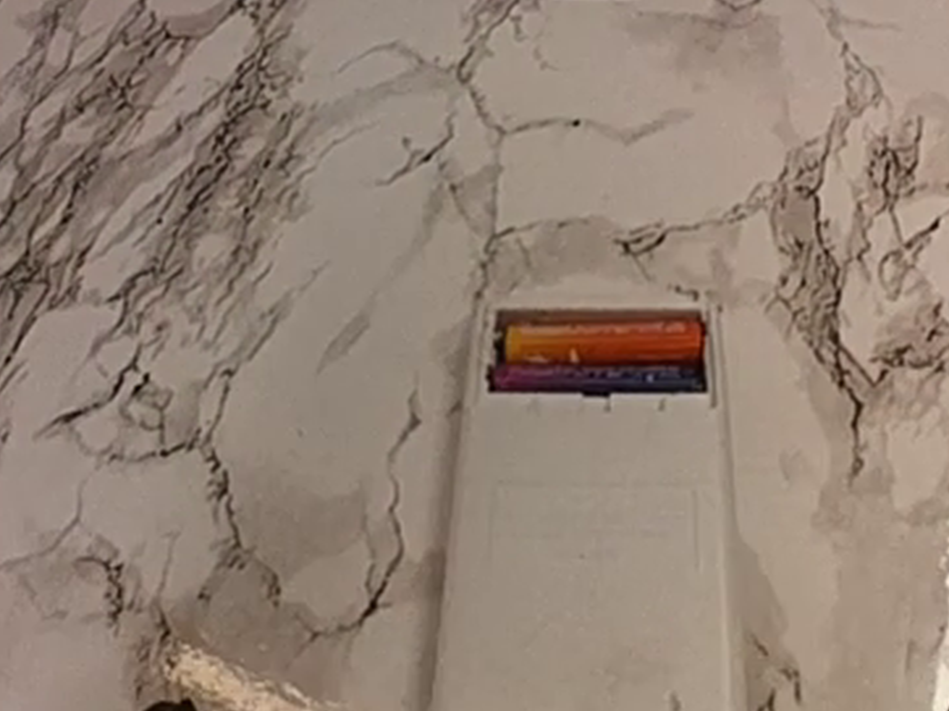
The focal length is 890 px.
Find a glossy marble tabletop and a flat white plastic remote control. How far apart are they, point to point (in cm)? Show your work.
Glossy marble tabletop: at (106, 177), depth ≈ 25.5 cm
Flat white plastic remote control: at (588, 625), depth ≈ 14.7 cm
Offset across the image ≈ 17.8 cm
Depth offset = 25.5 − 14.7 = 10.8 cm
Total distance = √(offset across the image² + depth offset²) = √(17.8² + 10.8²) = 20.8 cm
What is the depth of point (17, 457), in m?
0.19
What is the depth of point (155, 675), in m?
0.16
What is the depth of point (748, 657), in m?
0.16
